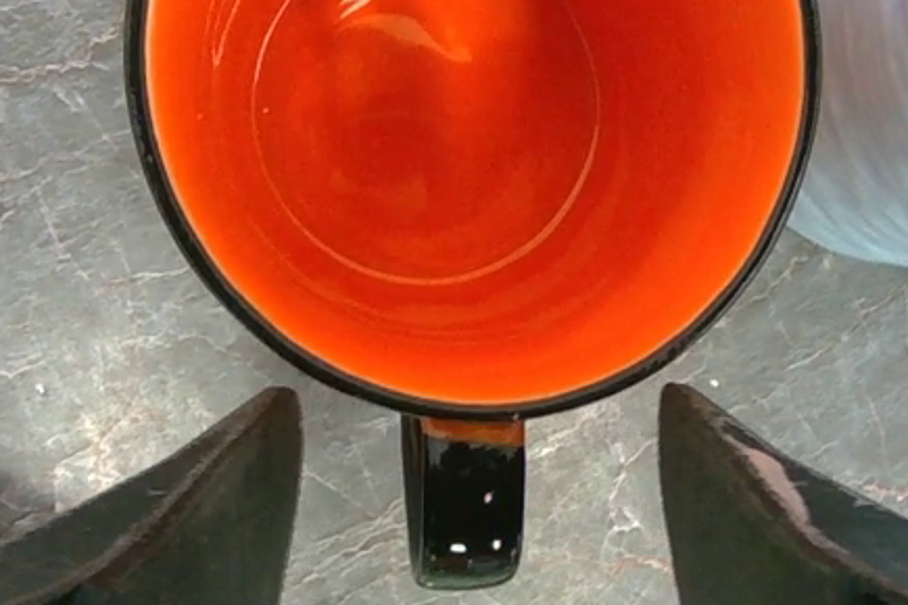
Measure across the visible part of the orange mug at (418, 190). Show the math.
Real size ≈ 8.0 cm
Opposite edges: (153, 190), (796, 190)
Size in the image = 796 − 153 = 643 px
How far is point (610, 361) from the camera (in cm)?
12.0
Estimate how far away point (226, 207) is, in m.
0.12
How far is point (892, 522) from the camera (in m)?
0.09
